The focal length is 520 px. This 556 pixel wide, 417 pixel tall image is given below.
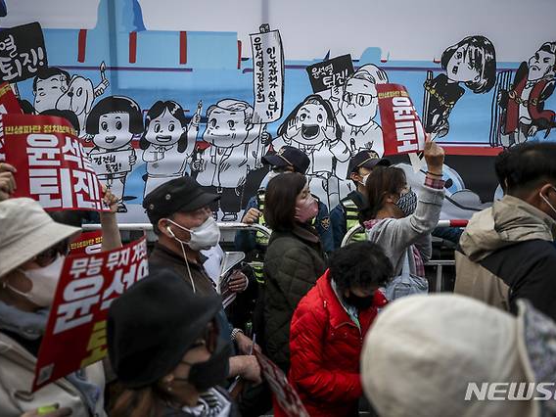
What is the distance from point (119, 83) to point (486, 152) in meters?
3.40

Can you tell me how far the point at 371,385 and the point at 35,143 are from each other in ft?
6.60

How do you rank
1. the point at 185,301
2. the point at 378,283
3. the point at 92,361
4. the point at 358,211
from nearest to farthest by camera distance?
the point at 185,301 < the point at 92,361 < the point at 378,283 < the point at 358,211

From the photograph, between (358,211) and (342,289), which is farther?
(358,211)

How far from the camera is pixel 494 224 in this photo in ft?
7.95

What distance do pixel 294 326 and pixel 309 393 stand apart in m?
0.36

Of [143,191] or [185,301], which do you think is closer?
[185,301]

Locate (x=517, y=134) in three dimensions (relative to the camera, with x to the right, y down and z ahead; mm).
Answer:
(2228, -688, 4809)

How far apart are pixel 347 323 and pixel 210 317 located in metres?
1.16

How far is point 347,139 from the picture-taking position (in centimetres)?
478

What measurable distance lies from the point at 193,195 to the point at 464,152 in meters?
3.03

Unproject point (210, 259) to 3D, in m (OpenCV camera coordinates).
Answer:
(-0.43, 0.33, 3.34)

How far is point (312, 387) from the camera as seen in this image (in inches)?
103

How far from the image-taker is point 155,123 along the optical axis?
4623 mm

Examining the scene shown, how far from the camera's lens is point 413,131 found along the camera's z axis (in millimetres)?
2841

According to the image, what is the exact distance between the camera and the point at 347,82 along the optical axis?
4.71m

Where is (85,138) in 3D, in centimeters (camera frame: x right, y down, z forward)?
(-171, -62, 458)

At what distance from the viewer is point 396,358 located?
1126mm

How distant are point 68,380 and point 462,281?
1.86 m

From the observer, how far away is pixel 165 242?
9.03 feet

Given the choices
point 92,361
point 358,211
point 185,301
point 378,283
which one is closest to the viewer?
point 185,301

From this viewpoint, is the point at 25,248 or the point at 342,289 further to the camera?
the point at 342,289

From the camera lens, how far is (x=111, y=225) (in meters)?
2.74
